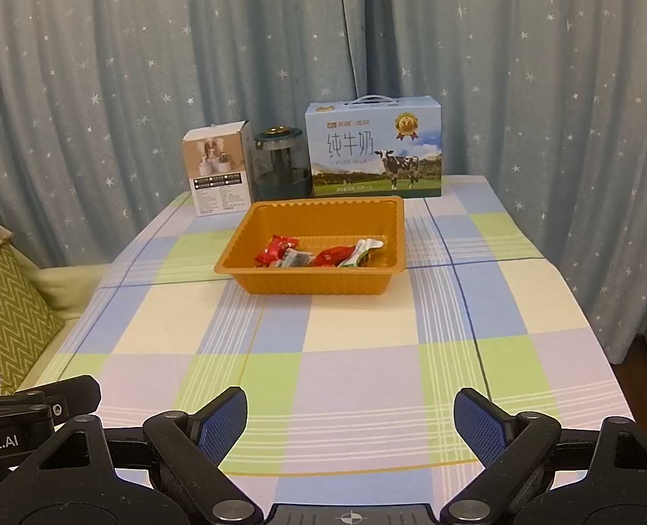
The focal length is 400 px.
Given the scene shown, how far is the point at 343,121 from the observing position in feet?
2.566

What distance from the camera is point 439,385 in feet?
1.406

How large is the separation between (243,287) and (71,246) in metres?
1.021

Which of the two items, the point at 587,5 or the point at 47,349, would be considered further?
the point at 47,349

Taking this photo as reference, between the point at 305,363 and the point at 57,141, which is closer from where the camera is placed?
the point at 305,363

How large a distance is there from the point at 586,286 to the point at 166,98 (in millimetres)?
1469

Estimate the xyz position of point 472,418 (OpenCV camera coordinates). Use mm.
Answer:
(45, 46, 108)

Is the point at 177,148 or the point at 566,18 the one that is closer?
the point at 566,18

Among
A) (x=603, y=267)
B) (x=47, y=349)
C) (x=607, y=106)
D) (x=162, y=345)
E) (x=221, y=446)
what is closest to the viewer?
(x=221, y=446)

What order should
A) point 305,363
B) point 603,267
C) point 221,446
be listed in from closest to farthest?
point 221,446 < point 305,363 < point 603,267

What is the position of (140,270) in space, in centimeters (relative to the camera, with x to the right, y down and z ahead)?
(-35.6, 0.9, 72.8)

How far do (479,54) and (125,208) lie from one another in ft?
3.600

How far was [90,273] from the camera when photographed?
114.4 centimetres

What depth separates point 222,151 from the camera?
2.708ft

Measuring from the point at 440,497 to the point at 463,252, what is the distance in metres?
0.431

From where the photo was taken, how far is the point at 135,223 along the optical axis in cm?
118.8

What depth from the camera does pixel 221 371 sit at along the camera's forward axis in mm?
488

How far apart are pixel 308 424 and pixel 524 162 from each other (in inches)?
35.98

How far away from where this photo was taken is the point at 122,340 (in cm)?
55.9

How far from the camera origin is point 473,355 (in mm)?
459

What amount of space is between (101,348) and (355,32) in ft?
2.690

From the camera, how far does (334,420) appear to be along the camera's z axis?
40.8 centimetres

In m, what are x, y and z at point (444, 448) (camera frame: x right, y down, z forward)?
(0.119, 0.184, 0.356)
